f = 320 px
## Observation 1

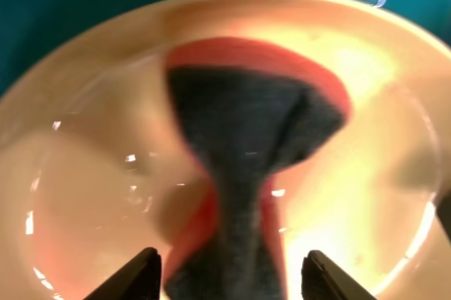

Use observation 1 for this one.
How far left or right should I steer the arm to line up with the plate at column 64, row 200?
6.0cm left.
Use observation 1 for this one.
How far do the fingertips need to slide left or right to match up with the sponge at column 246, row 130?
0.4cm right.
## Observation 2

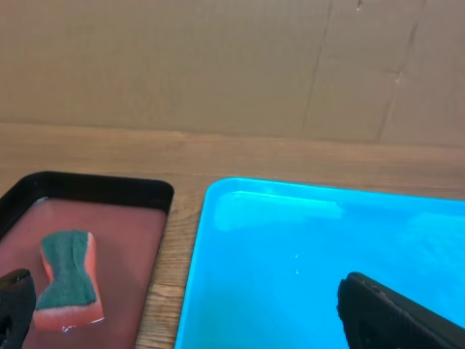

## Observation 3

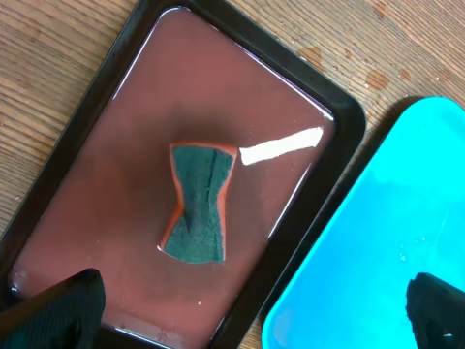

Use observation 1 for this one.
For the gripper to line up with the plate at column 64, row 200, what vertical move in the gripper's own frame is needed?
0.6cm up.
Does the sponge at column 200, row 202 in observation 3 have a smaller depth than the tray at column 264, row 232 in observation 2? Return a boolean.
True
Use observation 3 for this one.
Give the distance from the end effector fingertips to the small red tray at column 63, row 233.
21.2cm.
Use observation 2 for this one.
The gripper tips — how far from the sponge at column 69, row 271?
21.1cm.
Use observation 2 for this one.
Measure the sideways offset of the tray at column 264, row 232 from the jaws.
8.8cm right.
